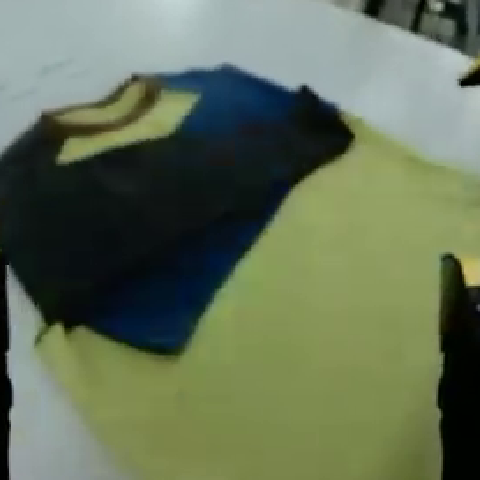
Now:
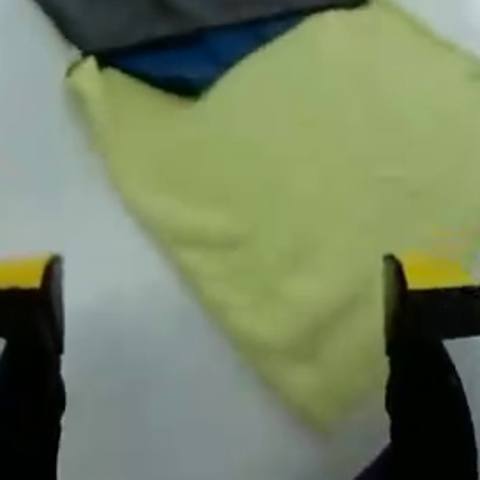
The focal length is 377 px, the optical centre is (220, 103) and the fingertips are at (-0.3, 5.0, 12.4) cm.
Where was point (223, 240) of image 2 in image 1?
out of view
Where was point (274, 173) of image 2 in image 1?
[275, 424]
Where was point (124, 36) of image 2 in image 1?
[86, 275]
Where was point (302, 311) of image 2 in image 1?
out of view
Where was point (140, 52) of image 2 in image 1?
[108, 293]
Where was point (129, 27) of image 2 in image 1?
[89, 259]
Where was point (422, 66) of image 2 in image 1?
[418, 217]
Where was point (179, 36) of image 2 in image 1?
[147, 261]
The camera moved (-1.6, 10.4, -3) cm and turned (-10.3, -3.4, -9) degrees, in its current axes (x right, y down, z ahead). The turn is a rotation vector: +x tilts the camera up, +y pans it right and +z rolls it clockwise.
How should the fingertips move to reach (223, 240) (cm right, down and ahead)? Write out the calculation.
Same point in image 1: out of view, so can't triangulate
Estimated depth ≈ 16.3 cm
Right of the camera ≈ 0.1 cm
Down from the camera ≈ 6.3 cm
Offset = (right, down, depth) - fingertips = (0.1, 6.3, 16.3) - (-0.3, 5.0, 12.4) = (0.4, 1.3, 3.9) cm
Would closing now pinch that exact spot? no
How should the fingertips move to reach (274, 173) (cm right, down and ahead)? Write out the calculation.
Same point in image 1: (275, 424)
Lens distortion: too large to triangulate
Estimated depth ≈ 19.5 cm
Right of the camera = (x - centre x) × depth / focal length = (274 - 220) × 19.5 / 377 = 2.8 cm
Down from the camera = (y - centre y) × depth / focal length = (173 - 103) × 19.5 / 377 = 3.6 cm
Offset = (right, down, depth) - fingertips = (2.8, 3.6, 19.5) - (-0.3, 5.0, 12.4) = (3.1, -1.4, 7.1) cm
Would closing now pinch that exact spot? no
